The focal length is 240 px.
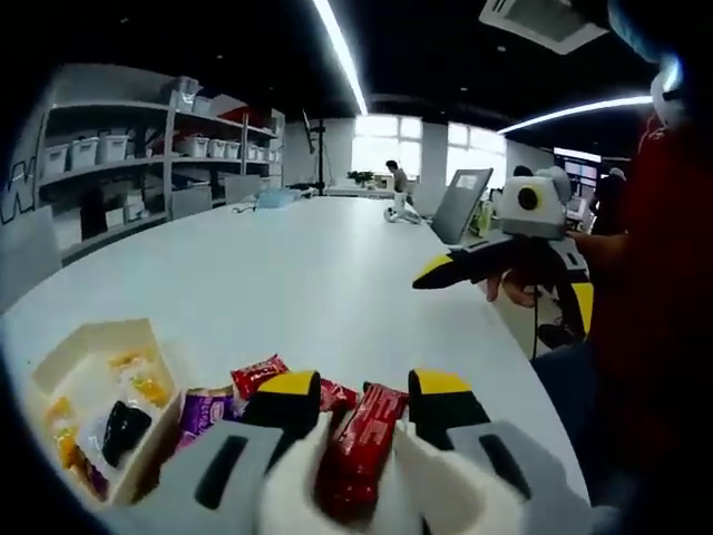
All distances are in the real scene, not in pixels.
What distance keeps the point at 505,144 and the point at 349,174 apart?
435.3 cm

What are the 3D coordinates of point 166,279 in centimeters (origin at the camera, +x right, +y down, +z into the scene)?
(-33.8, 1.9, 30.4)

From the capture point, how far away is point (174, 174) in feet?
7.07

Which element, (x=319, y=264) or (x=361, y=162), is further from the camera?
(x=361, y=162)

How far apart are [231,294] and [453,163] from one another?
5.89m

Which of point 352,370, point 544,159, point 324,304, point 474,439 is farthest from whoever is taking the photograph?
point 544,159

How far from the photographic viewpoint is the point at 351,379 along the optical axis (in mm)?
169

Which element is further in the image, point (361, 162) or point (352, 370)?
point (361, 162)

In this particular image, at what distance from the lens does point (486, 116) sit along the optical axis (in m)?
3.95

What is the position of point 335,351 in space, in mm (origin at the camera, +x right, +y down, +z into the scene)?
(-22, 74, 199)

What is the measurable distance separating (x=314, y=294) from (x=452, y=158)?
584.5cm

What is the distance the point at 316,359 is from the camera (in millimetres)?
188

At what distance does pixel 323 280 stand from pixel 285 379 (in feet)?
0.81

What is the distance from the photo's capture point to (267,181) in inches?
158.74

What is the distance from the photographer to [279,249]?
47.4 centimetres

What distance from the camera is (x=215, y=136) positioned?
105.83 inches

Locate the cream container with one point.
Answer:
[85,344]

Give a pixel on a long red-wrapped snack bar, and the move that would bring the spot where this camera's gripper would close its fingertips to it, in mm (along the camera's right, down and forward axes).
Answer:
(359, 448), offset (2, 48, -24)

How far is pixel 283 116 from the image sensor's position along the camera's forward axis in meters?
4.17
